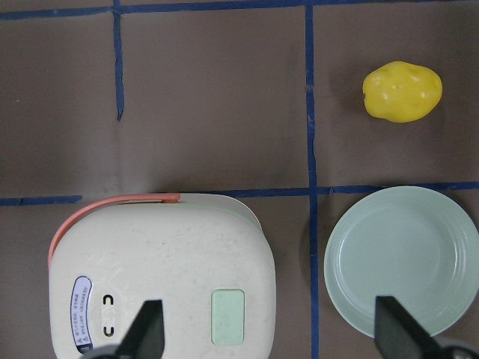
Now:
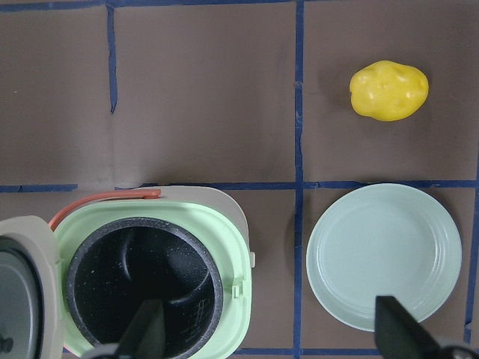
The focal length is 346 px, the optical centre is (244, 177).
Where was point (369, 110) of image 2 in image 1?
[383, 111]
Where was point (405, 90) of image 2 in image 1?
[419, 90]
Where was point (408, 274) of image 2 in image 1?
[428, 280]
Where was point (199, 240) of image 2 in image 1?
moved
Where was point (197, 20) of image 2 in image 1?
[205, 25]
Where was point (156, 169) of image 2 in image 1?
[165, 177]
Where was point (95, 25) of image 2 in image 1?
[101, 31]
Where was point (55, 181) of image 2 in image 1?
[59, 192]
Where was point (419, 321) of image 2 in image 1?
[442, 329]
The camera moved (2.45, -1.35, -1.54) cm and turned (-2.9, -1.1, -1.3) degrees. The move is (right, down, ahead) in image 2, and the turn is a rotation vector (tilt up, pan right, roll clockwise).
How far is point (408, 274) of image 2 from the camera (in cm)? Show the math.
Match in image 1: (428, 280)
Lens distortion: small
Without the rotation = (428, 280) rotated by (2.9, 1.1, 1.3) degrees = (432, 266)
Disparity in x = 432 - 408 = 24 px
Pixels from centre = 432 - 244 = 188 px
Depth = (focal length * move right - pixels from centre * move ahead) / disparity = (346 * 2.45 - 188 * (-1.54)) / 24 = (847.7 - (-289.52)) / 24 = 1137.22 / 24 = 47.4 cm
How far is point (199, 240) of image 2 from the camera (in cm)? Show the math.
Match in image 1: it moved, so can't triangulate
Estimated depth ~ 28.9 cm
